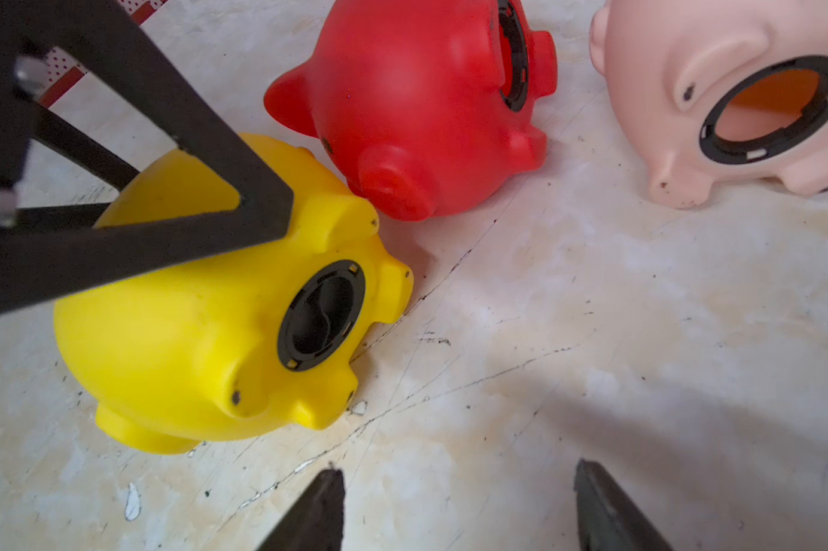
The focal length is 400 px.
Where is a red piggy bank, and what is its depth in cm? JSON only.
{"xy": [416, 87], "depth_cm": 15.0}
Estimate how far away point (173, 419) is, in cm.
12.5
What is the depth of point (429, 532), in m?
0.16
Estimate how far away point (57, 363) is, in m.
0.24
